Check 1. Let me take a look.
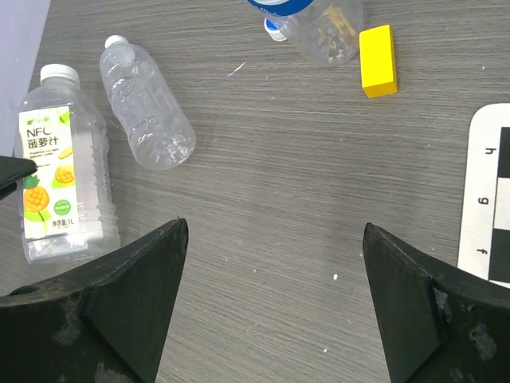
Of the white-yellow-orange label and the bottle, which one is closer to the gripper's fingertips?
The bottle

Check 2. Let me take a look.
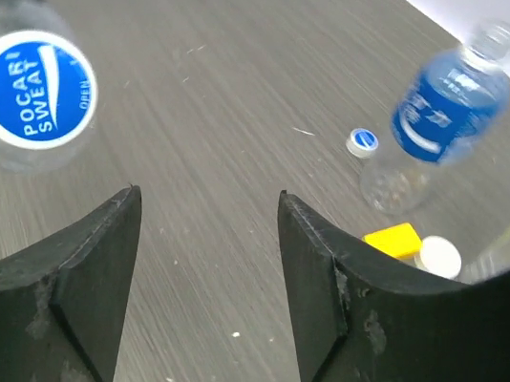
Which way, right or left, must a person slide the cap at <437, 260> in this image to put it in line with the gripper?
Left

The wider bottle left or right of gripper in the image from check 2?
Right

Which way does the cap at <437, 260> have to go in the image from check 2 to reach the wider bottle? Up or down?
Up

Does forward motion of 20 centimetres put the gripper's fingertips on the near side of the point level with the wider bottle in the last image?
No

